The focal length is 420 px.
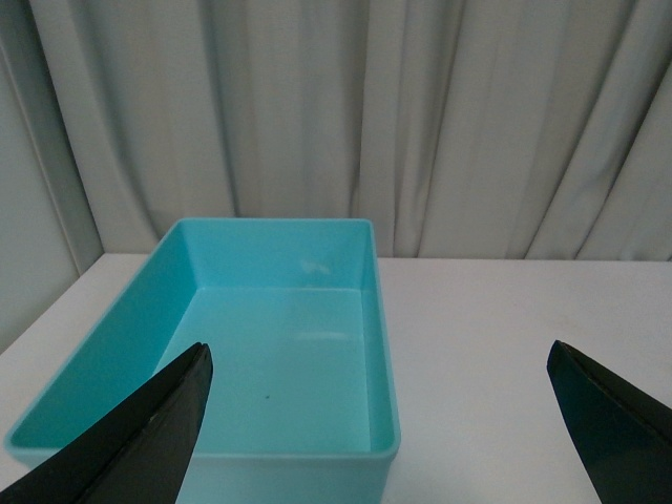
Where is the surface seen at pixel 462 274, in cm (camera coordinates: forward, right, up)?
(59.9, 18.1, -2.4)

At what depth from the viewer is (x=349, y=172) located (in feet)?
1.709

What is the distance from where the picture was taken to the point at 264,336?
0.469m

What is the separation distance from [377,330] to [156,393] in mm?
293

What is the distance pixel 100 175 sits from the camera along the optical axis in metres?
0.534

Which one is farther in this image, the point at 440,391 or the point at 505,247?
the point at 505,247

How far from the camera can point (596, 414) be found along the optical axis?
84mm

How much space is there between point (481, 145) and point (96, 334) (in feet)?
1.460

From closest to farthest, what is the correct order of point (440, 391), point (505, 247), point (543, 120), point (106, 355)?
point (106, 355)
point (440, 391)
point (543, 120)
point (505, 247)

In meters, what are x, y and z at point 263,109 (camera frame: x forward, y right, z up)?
(0.481, -0.084, 0.170)

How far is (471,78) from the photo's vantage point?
43.8 centimetres

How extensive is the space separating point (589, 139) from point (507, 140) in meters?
0.095

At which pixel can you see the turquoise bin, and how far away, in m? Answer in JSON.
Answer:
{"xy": [381, 347], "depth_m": 0.329}

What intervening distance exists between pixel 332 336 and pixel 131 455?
0.406 meters

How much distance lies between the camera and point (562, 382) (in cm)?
9.5

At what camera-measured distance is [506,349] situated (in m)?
0.466

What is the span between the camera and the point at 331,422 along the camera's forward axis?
37.0 cm

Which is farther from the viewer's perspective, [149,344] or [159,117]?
[159,117]
